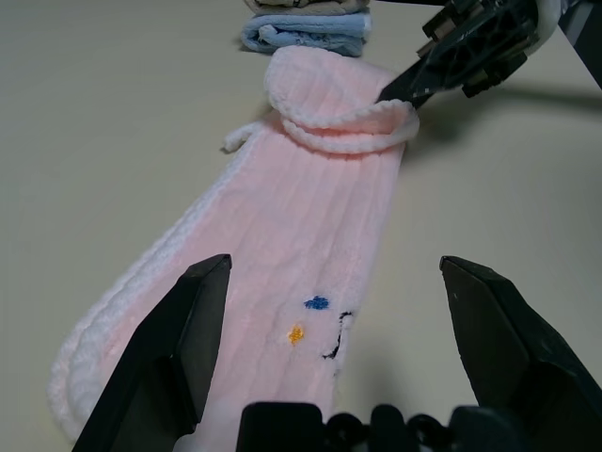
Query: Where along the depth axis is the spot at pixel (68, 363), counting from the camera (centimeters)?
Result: Around 17.0 cm.
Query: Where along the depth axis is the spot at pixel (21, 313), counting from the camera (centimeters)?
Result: Around 19.3 cm.
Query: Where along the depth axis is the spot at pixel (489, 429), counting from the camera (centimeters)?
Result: Around 5.7 cm.
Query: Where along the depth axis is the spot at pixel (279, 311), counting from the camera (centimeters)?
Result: Around 18.4 cm.
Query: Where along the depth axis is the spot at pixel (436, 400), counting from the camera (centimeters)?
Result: Around 16.0 cm.
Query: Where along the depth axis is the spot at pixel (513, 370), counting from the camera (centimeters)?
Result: Around 7.8 cm.
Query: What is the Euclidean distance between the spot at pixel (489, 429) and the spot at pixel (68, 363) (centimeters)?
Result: Around 18.0 cm.
